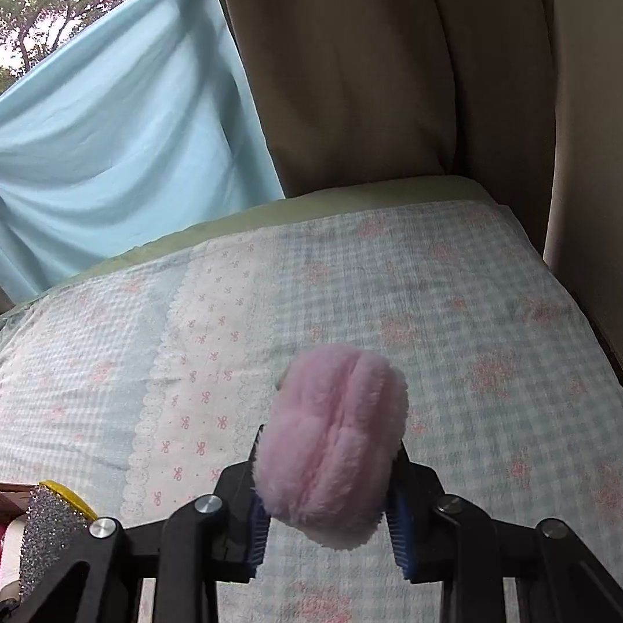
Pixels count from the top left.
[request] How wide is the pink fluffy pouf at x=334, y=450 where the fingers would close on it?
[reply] 0.037 meters
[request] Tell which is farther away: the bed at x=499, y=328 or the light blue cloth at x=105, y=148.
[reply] the light blue cloth
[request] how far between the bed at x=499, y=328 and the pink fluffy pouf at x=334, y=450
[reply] 0.321 meters
